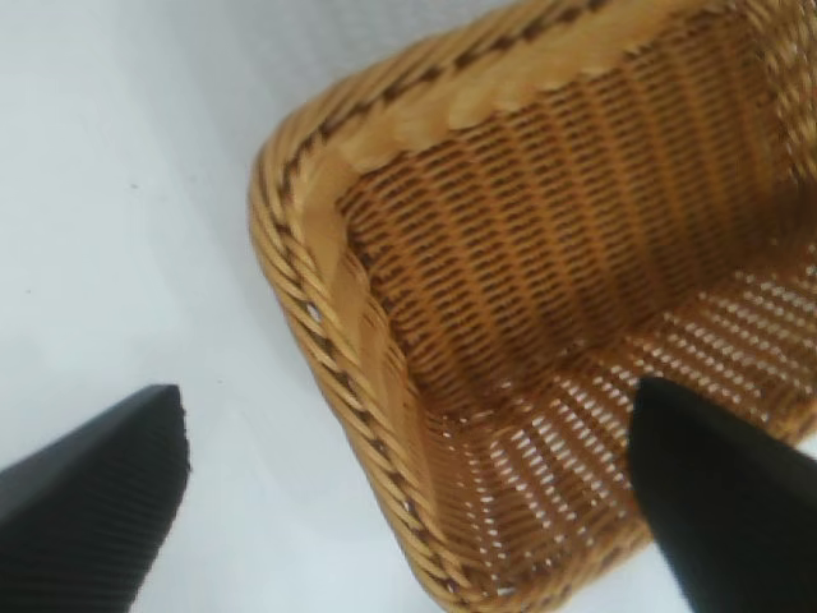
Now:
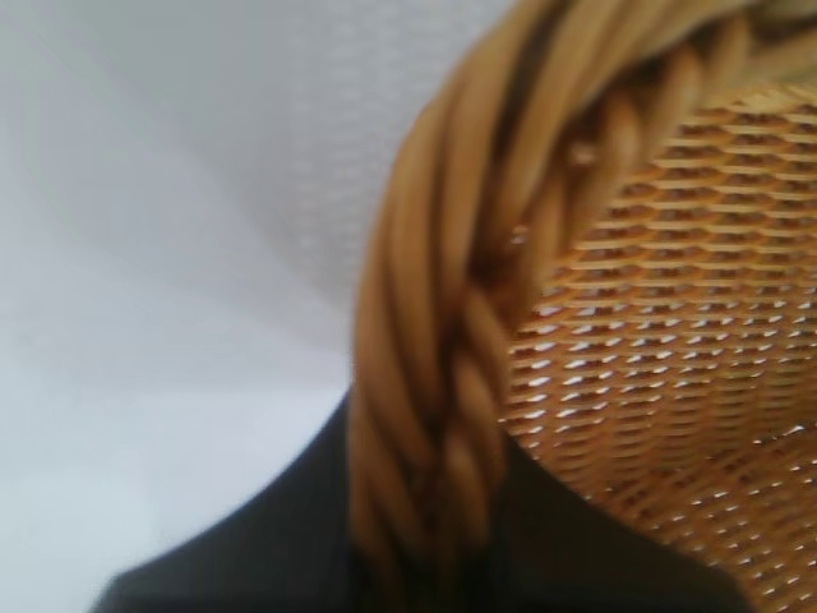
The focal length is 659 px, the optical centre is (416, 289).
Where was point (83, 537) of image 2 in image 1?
[174, 363]
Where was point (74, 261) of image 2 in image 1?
[254, 135]
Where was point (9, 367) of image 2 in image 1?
[183, 198]
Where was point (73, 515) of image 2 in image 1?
[175, 340]
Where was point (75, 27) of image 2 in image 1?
out of view
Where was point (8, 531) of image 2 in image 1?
[124, 337]
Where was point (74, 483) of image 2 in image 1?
[187, 311]
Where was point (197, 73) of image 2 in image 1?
[368, 38]
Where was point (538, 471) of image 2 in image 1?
on the gripper
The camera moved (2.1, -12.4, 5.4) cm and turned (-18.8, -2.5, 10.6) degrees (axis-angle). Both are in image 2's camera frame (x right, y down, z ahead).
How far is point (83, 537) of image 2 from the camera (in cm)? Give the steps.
Match in image 1: (174, 363)
Lens distortion: small
With the camera's turn undone = (174, 363) rotated by (18.8, 2.5, -10.6) degrees = (202, 187)
Shift in y = 187 - 537 = -350 px
Pixels from centre = 187 - 289 = -102 px
Depth = (focal length · move down - pixels from centre · move ahead) / shift = (659 · (-12.4) - (-102) · 5.4) / (-350) = (-8171.6 - (-550.8)) / (-350) = -7620.8 / (-350) = 21.8 cm
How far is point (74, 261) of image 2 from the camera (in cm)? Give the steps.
Match in image 1: (254, 135)
Lens distortion: small
With the camera's turn undone = (254, 135) rotated by (18.8, 2.5, -10.6) degrees = (214, -81)
Shift in y = -81 - 261 = -342 px
Pixels from centre = -81 - 289 = -370 px
Depth = (focal length · move down - pixels from centre · move ahead) / shift = (659 · (-12.4) - (-370) · 5.4) / (-342) = (-8171.6 - (-1998)) / (-342) = -6173.6 / (-342) = 18.1 cm
